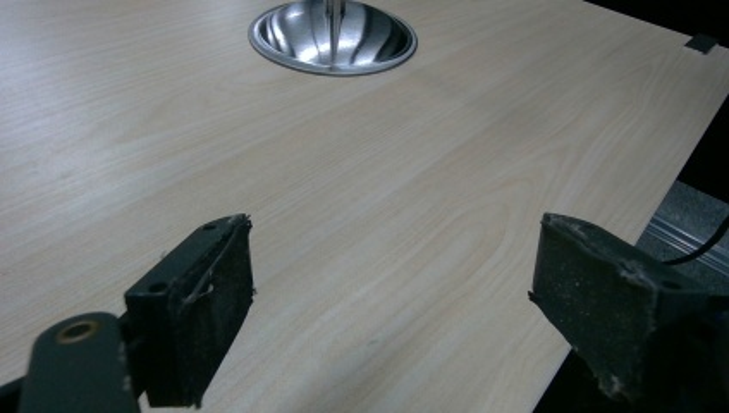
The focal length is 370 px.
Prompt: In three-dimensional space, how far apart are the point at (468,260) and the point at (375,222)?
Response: I get 4.9 centimetres.

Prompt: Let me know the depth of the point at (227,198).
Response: Somewhere near 19.3 centimetres.

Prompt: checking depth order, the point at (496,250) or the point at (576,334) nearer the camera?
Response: Closer: the point at (576,334)

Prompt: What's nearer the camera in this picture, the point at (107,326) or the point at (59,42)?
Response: The point at (107,326) is the nearer one.

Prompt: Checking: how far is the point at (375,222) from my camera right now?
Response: Roughly 19.1 centimetres from the viewpoint.

